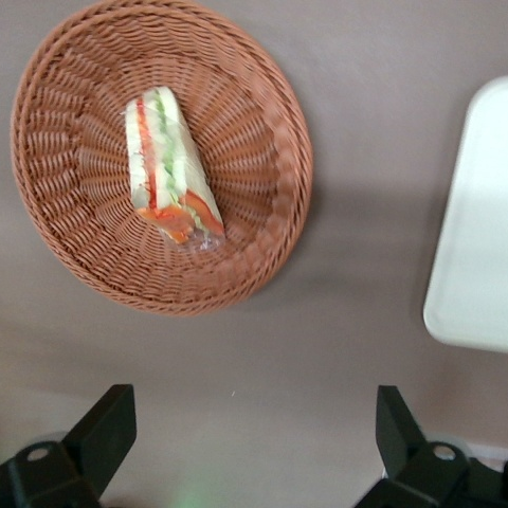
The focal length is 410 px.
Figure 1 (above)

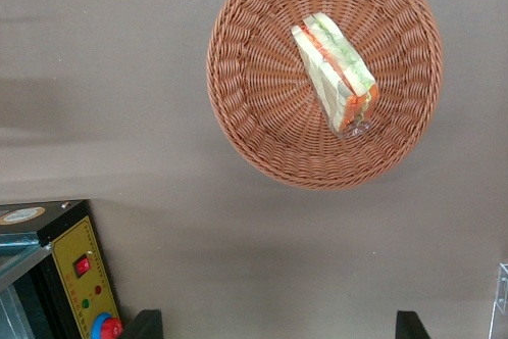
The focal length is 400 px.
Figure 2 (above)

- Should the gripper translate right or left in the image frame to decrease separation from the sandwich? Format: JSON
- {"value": "right"}
